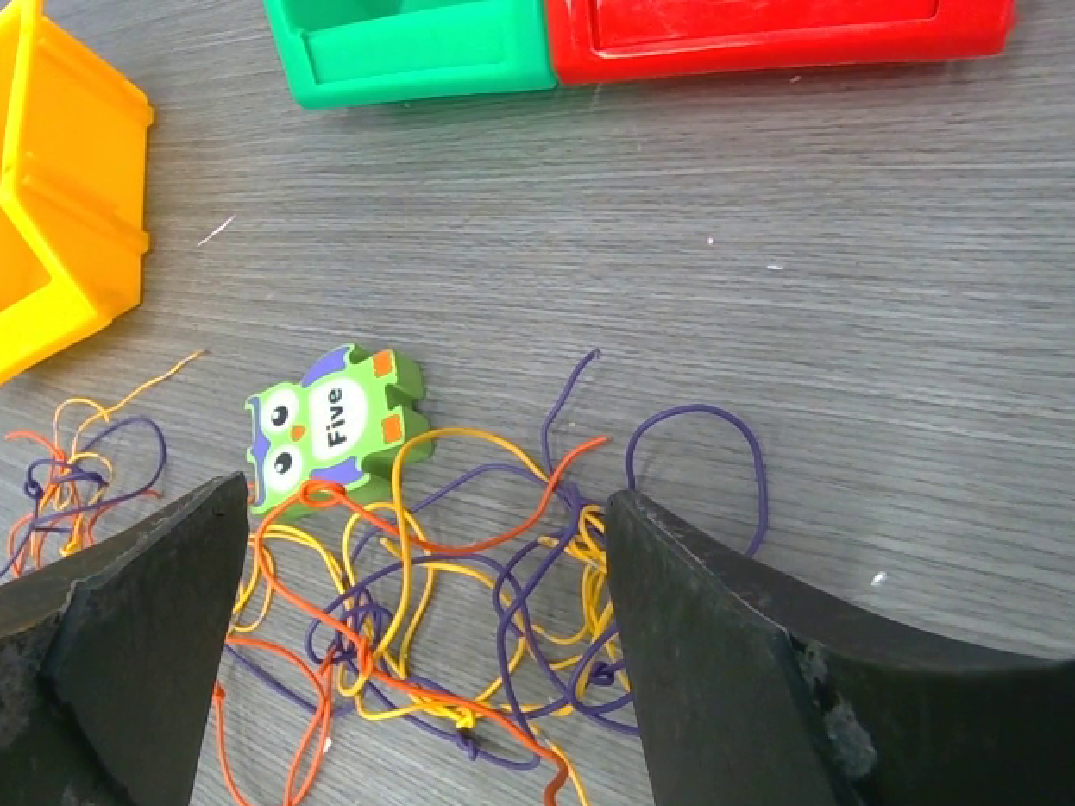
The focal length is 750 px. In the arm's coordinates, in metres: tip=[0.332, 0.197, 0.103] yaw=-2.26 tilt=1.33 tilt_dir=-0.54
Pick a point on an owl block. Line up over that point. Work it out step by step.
Owl block: at (333, 421)
Going straight down, the gripper lands at: (552, 561)
Gap right in the picture ≈ -0.080 m
Gap up in the picture ≈ 0.057 m
Picture right, in the arm's axes = (cos(yaw), sin(yaw)) = (cos(-2.26), sin(-2.26)) = (-0.636, -0.772)
Picture up, in the arm's axes = (-sin(yaw), cos(yaw)) = (0.772, -0.636)
Move = gap right × picture right + gap up × picture up = -0.080 × (-0.636, -0.772) + 0.057 × (0.772, -0.636) = (0.095, 0.026) m
Target = tip + move = (0.332, 0.197) + (0.095, 0.026) = (0.427, 0.223) m
Distance to move = √(0.095² + 0.026²) = 0.098 m
Lined up before moving (within 0.02 m)? 0.098 ≥ 0.02, so no
